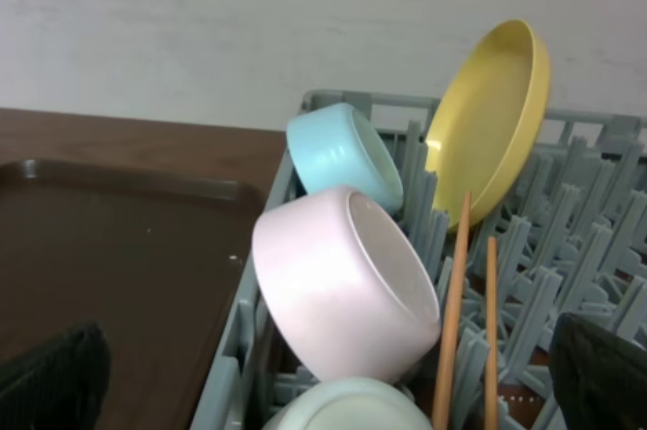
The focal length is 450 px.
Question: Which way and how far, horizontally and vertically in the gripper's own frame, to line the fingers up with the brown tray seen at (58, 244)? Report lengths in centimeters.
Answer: 22.4 left; 12.5 down

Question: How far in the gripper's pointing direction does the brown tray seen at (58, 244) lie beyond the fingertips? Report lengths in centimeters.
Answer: 25.2

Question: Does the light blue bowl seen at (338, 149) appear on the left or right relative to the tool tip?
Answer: right

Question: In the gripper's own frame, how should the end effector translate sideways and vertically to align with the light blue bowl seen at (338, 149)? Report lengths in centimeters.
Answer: 1.2 right; 3.4 down

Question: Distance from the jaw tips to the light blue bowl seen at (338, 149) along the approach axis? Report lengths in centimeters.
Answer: 23.4

